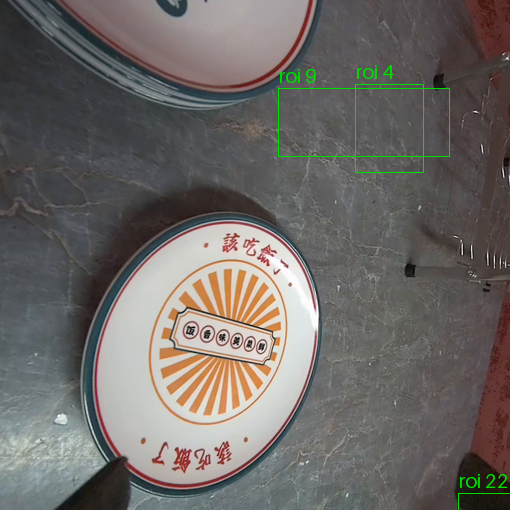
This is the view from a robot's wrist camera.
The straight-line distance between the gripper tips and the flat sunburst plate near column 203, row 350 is 15.0 centimetres.
